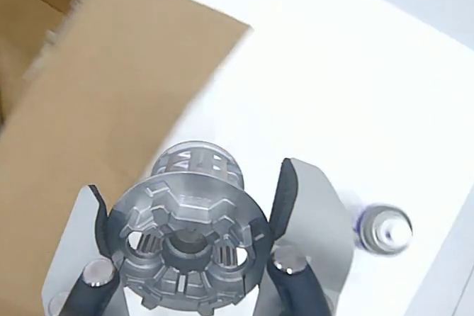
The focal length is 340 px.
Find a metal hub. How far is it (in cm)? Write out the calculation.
Location: (185, 258)
Endpoints: (152, 173), (224, 307)
Span in pixels = sqrt((224 - 152)^2 + (307 - 173)^2) = 152 px
True span: about 5.4 cm
Distance = focal length * true span / span in pixels = 340 * 5.4 / 152 = 12.1 cm
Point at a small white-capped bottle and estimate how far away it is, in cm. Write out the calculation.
Location: (384, 228)
Endpoints: (384, 205), (384, 255)
Span in pixels = 255 - 205 = 50 px
True span: about 4.0 cm
Distance = focal length * true span / span in pixels = 340 * 4.0 / 50 = 27.2 cm
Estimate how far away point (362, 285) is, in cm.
37.2
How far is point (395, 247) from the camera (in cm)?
26.4
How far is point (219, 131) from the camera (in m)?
0.39
